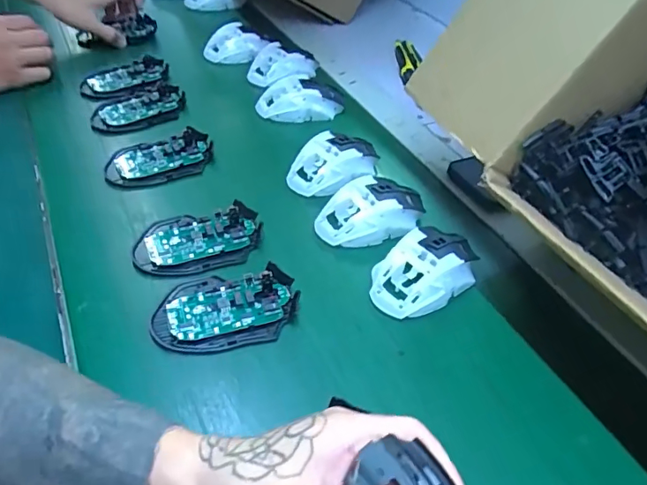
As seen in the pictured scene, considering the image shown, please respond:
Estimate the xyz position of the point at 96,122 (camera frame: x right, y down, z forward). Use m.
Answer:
(-0.274, -0.146, 0.584)

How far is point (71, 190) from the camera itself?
1.669 feet

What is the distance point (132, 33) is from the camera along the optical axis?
2.500 ft

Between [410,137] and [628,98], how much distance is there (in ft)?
0.825

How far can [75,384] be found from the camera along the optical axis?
0.275 metres

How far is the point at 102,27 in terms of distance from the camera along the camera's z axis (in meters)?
0.712

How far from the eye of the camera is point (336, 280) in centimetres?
45.6

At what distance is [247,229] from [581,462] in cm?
32.7

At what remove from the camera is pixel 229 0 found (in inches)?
35.77

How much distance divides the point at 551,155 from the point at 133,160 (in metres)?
0.408

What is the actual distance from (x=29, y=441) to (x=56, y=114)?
1.560ft

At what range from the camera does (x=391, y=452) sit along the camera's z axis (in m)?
0.222

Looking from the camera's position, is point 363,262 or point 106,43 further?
point 106,43

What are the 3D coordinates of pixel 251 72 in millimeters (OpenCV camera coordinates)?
(-104, -243, 699)

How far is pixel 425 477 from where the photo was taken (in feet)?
0.730

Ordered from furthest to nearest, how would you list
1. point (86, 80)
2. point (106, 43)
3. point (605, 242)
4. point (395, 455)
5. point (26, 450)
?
point (106, 43), point (86, 80), point (605, 242), point (26, 450), point (395, 455)

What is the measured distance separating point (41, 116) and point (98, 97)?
72 mm

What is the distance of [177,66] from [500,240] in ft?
1.748

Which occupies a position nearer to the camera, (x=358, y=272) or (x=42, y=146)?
(x=358, y=272)

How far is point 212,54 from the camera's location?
0.734 m

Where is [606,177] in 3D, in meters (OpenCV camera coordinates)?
(0.203, -0.046, 0.357)

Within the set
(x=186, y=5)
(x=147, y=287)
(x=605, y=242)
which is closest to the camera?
(x=605, y=242)
